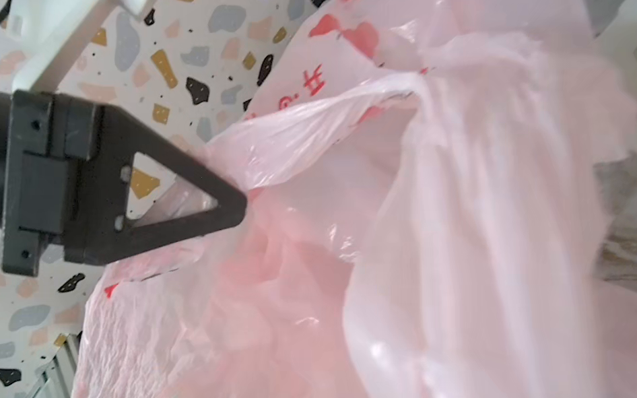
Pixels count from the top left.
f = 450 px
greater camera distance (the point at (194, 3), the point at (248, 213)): the point at (194, 3)
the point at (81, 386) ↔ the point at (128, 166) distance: 4.0 inches
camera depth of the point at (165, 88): 25.3 inches
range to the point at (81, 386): 7.5 inches
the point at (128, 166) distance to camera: 7.5 inches
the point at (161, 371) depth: 7.8 inches
